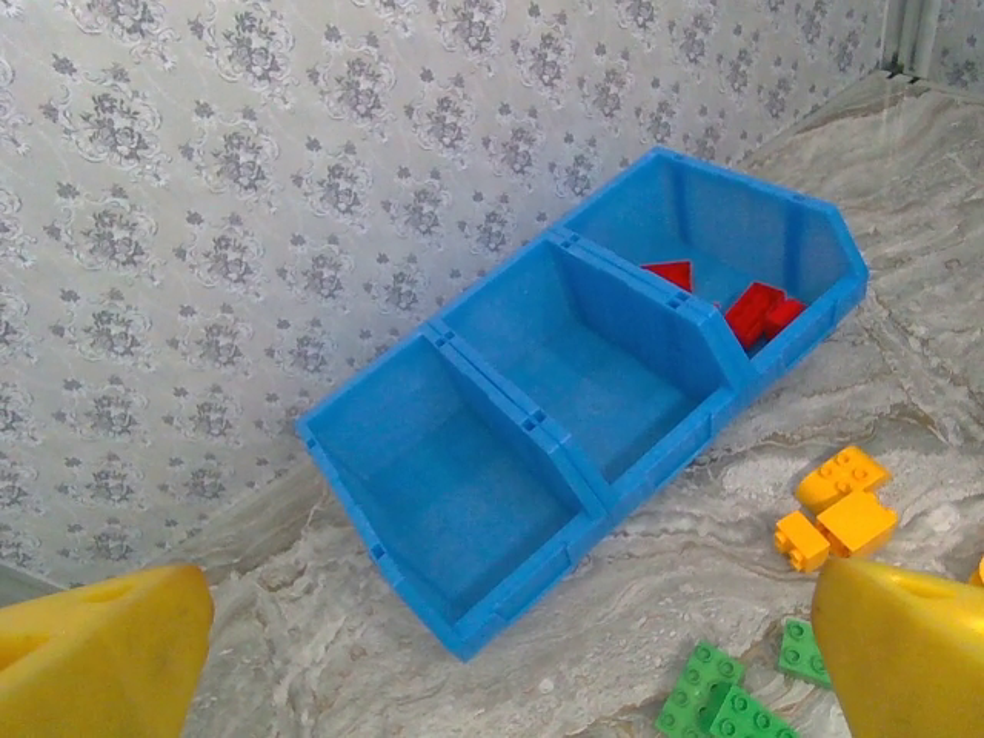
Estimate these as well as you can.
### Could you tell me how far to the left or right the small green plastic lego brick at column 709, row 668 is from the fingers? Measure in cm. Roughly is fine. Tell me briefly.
Looks like 14cm to the right.

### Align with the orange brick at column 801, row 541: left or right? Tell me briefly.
Easy: right.

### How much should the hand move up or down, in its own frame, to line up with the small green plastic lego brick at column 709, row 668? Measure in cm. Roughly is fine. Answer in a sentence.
Move 28cm down.

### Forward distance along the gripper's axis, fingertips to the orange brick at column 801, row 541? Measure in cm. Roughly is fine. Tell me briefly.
Around 26cm forward.

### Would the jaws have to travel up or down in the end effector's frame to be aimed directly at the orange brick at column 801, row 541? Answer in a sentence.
The gripper should go down.

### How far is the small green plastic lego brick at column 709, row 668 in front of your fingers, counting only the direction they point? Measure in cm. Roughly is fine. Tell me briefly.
21cm ahead.

